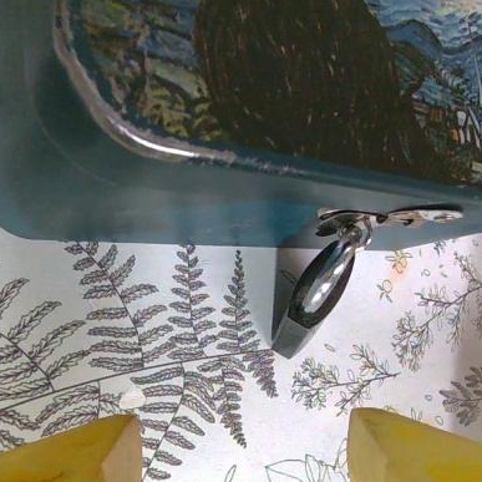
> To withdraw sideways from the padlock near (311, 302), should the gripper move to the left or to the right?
Left.
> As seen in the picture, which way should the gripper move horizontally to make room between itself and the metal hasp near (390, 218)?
Left.
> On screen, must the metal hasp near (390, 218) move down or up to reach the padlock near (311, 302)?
Down.
